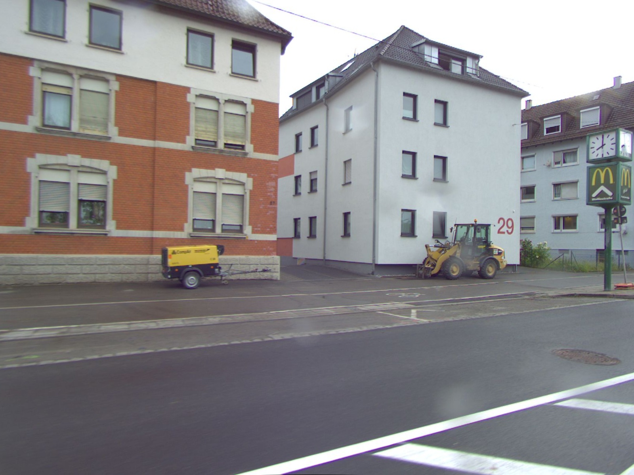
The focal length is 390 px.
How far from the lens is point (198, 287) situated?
12.9 meters

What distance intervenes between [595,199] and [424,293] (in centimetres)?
688

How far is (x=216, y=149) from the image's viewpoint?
1509 centimetres

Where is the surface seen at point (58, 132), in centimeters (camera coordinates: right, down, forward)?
(-862, -336, 1296)

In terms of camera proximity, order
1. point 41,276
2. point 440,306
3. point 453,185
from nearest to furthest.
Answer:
point 440,306 < point 41,276 < point 453,185

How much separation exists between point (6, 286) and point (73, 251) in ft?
6.62

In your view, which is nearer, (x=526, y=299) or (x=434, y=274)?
(x=526, y=299)

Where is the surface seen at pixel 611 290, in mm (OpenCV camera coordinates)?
(9436, 1646, 12597)

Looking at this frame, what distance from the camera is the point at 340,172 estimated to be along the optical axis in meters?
22.2

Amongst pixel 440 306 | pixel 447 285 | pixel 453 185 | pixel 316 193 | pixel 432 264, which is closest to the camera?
pixel 440 306

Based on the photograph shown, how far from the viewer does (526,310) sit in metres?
9.26

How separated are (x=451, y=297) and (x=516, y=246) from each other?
13241mm

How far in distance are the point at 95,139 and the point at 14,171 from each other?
8.57ft

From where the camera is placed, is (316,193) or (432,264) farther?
(316,193)

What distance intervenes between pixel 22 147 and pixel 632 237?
36.4 meters

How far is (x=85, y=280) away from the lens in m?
13.2

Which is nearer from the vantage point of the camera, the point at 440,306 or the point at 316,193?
the point at 440,306

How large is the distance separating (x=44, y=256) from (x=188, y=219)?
4.69 meters

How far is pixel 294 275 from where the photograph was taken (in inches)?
693

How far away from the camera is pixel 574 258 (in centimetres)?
2710

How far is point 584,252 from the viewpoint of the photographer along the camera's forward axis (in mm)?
30603

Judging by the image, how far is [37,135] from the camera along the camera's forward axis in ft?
41.7

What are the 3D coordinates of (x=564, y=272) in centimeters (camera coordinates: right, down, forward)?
(1377, 187, 2189)
